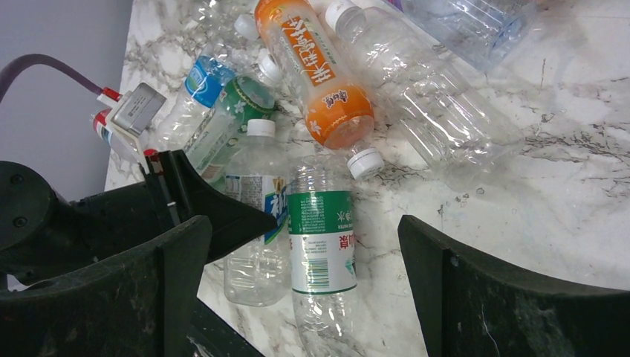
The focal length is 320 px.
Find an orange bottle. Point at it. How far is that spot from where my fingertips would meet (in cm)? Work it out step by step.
Where the fingertips would meet: at (302, 220), depth ≈ 14.9 cm
Orange bottle: at (333, 102), depth ≈ 28.0 cm
Ahead = object depth - fingertip depth = 28.0 - 14.9 = 13.1 cm
Right of the fingertips ≈ 2.1 cm
Down from the fingertips ≈ -8.7 cm
Total distance = sqrt(ahead^2 + right^2 + down^2) = sqrt(13.1^2 + 2.1^2 + (-8.7)^2) = 15.9 cm
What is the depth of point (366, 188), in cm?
32.7
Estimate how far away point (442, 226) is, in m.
0.28
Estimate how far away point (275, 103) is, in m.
0.41
